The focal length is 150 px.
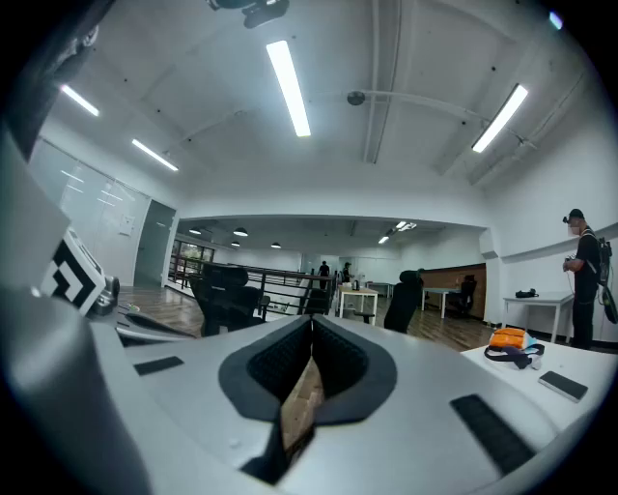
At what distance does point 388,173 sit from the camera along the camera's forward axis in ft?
9.064

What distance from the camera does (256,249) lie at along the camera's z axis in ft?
17.331

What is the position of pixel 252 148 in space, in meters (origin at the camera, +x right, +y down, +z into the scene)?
(-1.350, -2.222, 2.906)

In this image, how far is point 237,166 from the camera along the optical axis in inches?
138.87

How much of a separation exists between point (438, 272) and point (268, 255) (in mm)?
6064

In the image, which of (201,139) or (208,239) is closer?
(201,139)

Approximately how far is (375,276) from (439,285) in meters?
2.284

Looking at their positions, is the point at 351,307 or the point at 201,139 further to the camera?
the point at 351,307

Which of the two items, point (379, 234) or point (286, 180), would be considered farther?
point (379, 234)

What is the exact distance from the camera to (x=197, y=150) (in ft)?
9.314

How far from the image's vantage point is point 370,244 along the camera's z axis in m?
5.110

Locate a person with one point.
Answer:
[581, 281]

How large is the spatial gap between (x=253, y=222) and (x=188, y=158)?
3.091 metres

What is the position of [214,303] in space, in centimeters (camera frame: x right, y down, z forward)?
(-71.3, 43.6, 93.2)

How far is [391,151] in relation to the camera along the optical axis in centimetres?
249.8

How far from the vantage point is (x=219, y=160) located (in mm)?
3304

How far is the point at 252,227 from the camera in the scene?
5399 millimetres

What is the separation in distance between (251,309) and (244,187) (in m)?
3.238
